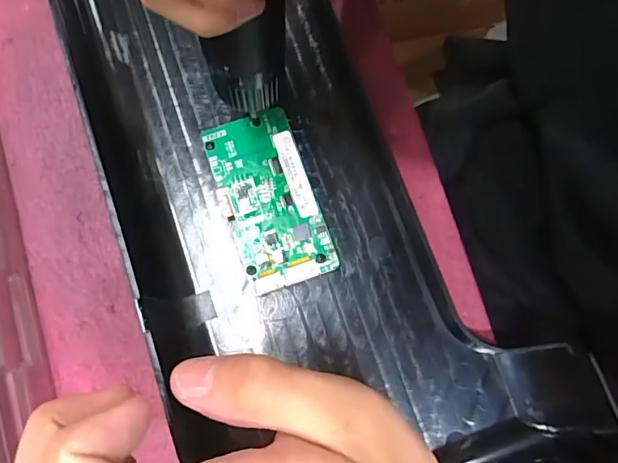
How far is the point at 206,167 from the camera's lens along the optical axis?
263 millimetres

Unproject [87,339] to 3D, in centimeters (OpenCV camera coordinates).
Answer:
(-11.6, 5.7, 25.4)

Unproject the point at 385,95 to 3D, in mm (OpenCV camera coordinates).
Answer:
(46, -81, 283)

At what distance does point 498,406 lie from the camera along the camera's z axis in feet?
0.804

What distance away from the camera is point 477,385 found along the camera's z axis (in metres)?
0.251

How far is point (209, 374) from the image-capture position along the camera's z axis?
0.145 metres

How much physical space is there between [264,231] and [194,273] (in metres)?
0.043

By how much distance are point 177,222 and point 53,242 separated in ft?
0.226

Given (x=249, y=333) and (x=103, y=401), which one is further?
(x=249, y=333)

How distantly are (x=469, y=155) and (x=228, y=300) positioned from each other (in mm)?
278

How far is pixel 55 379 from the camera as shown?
25.2cm

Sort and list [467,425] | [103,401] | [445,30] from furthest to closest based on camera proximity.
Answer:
[445,30] > [467,425] > [103,401]

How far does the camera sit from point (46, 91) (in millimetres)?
281

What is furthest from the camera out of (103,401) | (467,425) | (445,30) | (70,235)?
(445,30)

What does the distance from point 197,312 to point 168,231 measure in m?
0.048

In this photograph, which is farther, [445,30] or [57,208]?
[445,30]

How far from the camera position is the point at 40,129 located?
0.910ft

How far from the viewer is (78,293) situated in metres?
0.258

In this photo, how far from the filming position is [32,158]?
273 mm

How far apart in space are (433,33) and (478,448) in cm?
78.4

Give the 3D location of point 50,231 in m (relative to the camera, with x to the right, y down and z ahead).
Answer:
(-0.141, 0.000, 0.265)

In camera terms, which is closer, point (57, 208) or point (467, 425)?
point (467, 425)

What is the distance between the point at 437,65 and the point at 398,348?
760 mm
